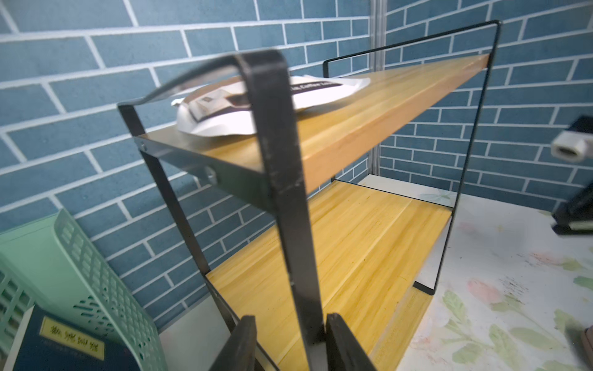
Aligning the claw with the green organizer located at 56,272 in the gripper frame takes 0.32 metres to the left and 0.13 metres down.
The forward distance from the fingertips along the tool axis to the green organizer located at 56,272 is 0.15 metres.
